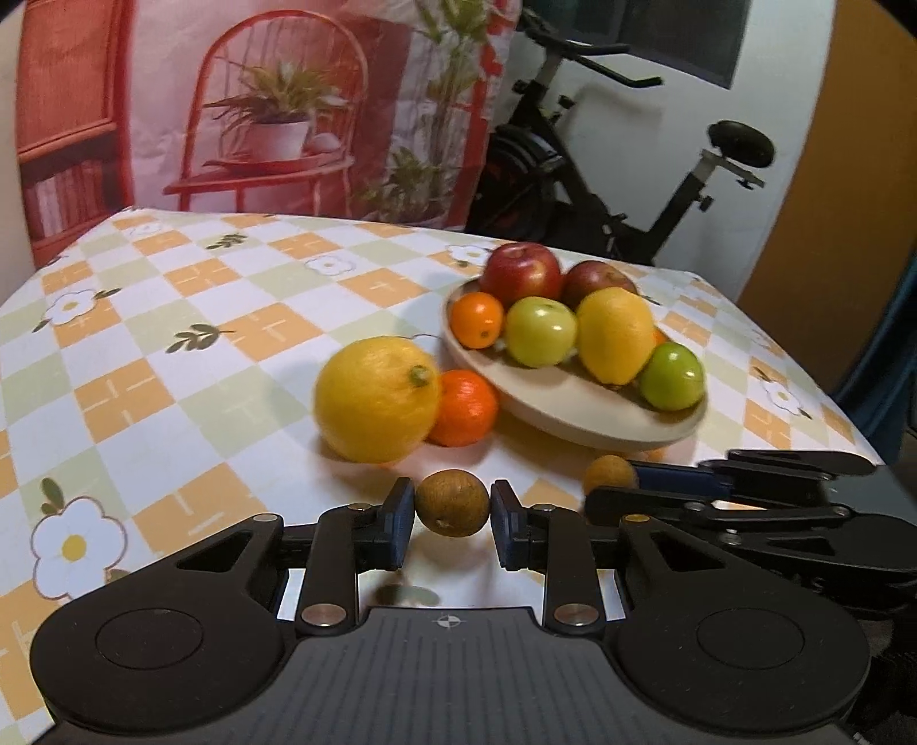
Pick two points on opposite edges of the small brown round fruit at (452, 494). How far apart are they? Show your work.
True size ~ 2.3 cm
Edges: (452, 469), (452, 537)
Size in pixels = 537 - 469 = 68 px
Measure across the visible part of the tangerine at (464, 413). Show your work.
True size ~ 3.7 cm
Edges: (457, 447), (474, 372)
Size in pixels = sqrt((474 - 457)**2 + (447 - 372)**2) = 77 px
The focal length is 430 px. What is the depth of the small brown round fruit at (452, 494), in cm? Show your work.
Depth = focal length * true size / size in pixels = 430 * 2.3 / 68 = 14.5 cm
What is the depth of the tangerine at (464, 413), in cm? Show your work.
Depth = focal length * true size / size in pixels = 430 * 3.7 / 77 = 20.7 cm
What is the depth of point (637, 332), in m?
0.243
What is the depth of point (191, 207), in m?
0.669
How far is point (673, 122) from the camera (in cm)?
118.5
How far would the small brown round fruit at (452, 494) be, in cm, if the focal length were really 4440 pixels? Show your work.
Depth = focal length * true size / size in pixels = 4440 * 2.3 / 68 = 150.2 cm
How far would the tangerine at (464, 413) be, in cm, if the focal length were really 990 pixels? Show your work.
Depth = focal length * true size / size in pixels = 990 * 3.7 / 77 = 47.6 cm
